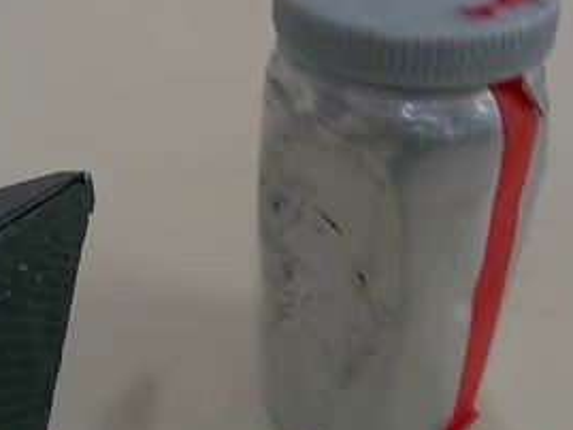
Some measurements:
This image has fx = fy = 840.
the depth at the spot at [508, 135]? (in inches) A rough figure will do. 5 inches
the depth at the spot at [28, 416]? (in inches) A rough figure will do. 3 inches
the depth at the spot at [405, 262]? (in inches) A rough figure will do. 6 inches
